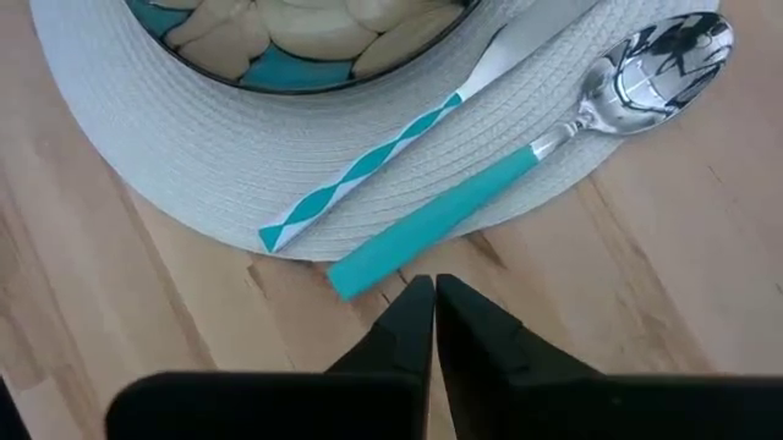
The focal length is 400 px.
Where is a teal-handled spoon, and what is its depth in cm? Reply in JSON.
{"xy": [649, 77], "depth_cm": 16.2}
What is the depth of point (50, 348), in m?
0.24
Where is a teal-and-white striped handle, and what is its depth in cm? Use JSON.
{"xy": [311, 207], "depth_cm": 19.1}
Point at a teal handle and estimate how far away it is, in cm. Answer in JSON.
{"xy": [414, 234], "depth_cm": 18.2}
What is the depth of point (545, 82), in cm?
17.8
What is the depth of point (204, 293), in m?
0.22
